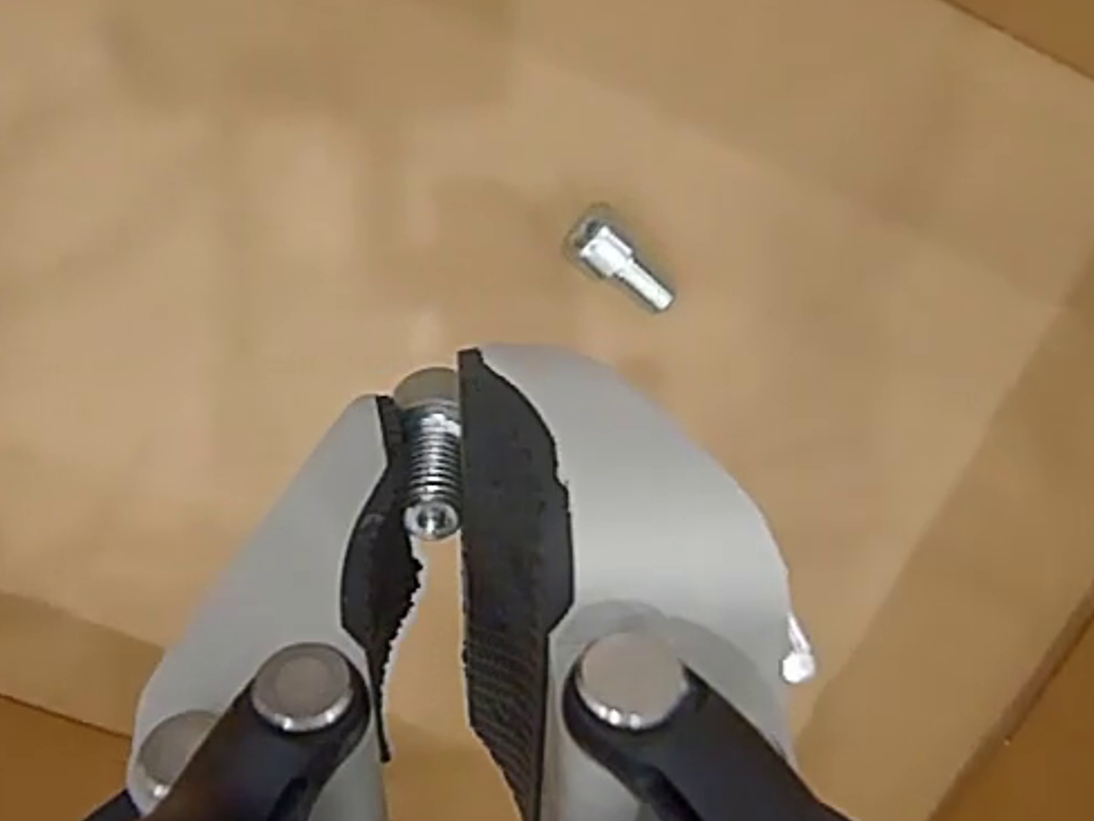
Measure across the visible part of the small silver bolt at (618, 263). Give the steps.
Actual size ≈ 2.3 cm
Edge pixels: (576, 222), (665, 310)
Apparent size = sqrt((665 - 576)^2 + (310 - 222)^2) = 125 px
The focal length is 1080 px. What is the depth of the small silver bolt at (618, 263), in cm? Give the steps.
Distance from the camera = focal length * actual size / apparent size = 1080 * 2.3 / 125 = 19.9 cm
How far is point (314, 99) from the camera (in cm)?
19.1
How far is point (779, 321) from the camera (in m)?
0.205
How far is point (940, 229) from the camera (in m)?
0.198
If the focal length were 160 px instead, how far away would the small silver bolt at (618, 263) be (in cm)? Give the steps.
Distance from the camera = focal length * actual size / apparent size = 160 * 2.3 / 125 = 2.9 cm
